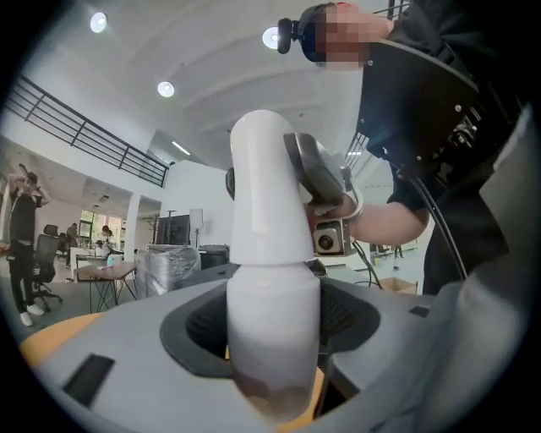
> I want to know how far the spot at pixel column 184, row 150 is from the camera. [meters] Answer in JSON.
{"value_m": 5.21}
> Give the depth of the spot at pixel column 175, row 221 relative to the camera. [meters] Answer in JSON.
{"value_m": 2.82}
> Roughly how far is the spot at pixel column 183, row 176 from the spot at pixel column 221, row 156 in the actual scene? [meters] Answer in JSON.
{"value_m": 3.98}
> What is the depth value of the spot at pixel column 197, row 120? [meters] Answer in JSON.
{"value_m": 4.48}
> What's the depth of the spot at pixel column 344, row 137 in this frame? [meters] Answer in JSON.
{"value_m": 5.42}
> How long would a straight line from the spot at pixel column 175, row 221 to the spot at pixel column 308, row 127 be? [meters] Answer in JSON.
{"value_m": 6.37}
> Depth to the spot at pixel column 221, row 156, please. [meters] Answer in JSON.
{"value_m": 6.95}
